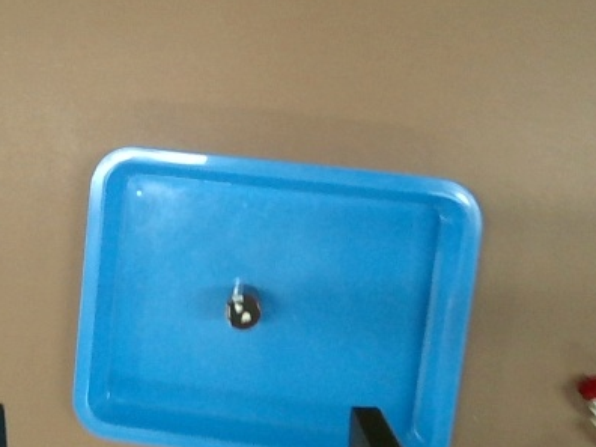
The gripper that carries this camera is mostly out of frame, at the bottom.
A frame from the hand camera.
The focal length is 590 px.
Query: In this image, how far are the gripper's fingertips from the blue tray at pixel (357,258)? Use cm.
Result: 38.9
